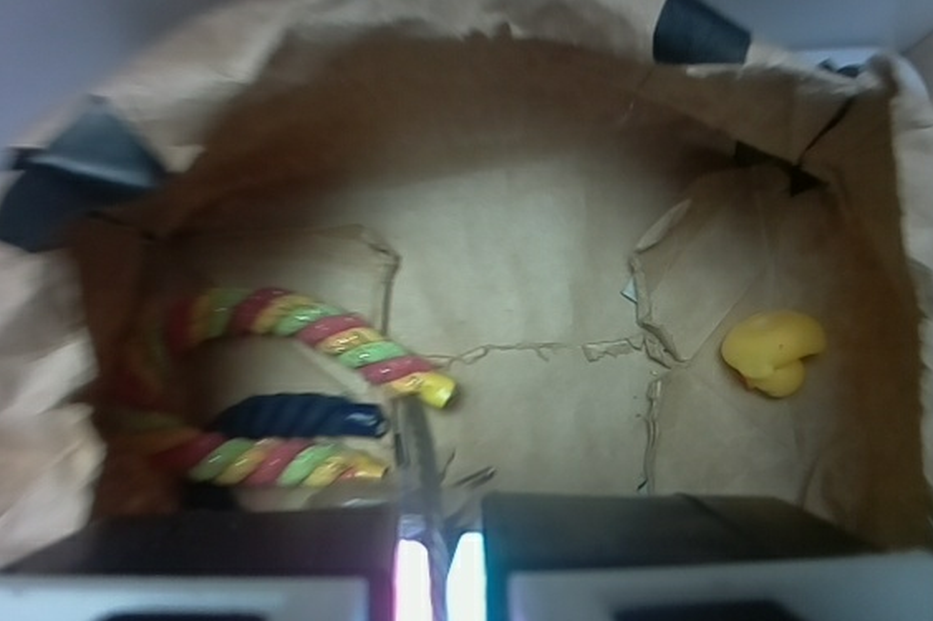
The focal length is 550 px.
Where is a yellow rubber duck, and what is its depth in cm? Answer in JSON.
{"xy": [774, 351], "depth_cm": 18.2}
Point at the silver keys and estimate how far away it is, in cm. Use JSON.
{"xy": [423, 444], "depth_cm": 21.5}
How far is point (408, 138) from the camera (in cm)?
20.9
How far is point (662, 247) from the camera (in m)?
0.209
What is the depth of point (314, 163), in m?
0.214
